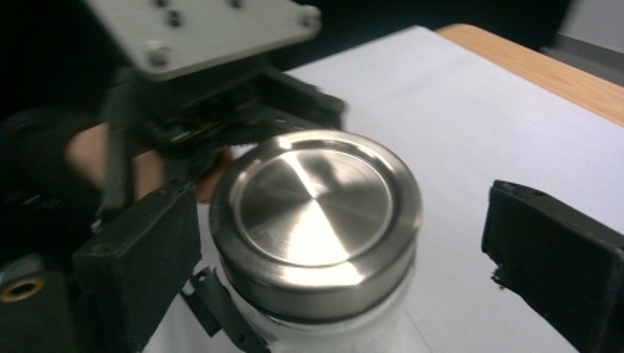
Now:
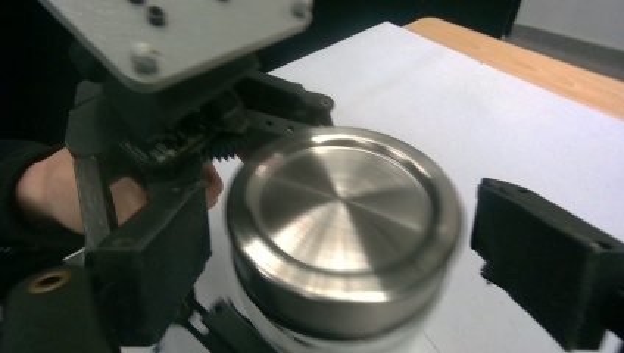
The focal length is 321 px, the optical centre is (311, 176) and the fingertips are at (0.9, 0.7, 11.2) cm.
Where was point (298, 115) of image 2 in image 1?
[311, 114]
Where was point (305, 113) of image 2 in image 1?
[318, 114]
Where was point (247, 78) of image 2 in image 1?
[264, 75]
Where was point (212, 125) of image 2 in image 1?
[226, 115]
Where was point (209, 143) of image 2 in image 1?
[223, 130]
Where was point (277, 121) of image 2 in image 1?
[289, 118]
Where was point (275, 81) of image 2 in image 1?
[290, 81]
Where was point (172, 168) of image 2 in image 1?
[185, 148]
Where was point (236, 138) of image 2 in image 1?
[248, 129]
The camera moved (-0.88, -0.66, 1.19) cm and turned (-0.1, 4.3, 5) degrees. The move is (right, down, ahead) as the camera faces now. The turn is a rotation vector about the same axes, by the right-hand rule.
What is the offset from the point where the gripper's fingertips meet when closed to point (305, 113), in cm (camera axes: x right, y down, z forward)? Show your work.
In image 1: (318, 114)
Lens distortion: small
Corrected for the turn = (318, 114) rotated by (0.1, -4.3, -5) degrees = (288, 114)
Parallax in x = 288 - 305 = -17 px
Pixels from centre = 288 - 311 = -23 px
Depth = (focal length × move right - pixels from centre × move ahead) / parallax = (321 × (-0.88) - (-23) × 1.19) / (-17) = (-282.48 - (-27.37)) / (-17) = -255.11 / (-17) = 15.0 cm
Right of the camera = (x - centre x) × depth / focal length = (305 - 311) × 15.0 / 321 = -0.3 cm
Down from the camera = (y - centre y) × depth / focal length = (113 - 176) × 15.0 / 321 = -2.9 cm
Offset = (right, down, depth) - fingertips = (-0.3, -2.9, 15.0) - (0.9, 0.7, 11.2) = (-1.2, -3.6, 3.8) cm
Between the fingers? no
